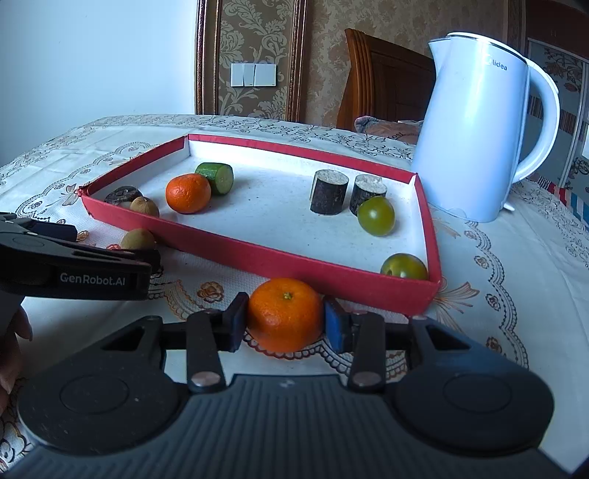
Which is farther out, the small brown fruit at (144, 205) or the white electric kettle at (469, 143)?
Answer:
white electric kettle
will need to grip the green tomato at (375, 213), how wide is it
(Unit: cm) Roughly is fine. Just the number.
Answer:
3
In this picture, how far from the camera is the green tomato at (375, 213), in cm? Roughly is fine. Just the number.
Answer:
23
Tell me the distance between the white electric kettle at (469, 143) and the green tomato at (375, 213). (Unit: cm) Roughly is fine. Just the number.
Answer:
17
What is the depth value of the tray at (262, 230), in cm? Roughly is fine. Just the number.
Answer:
24
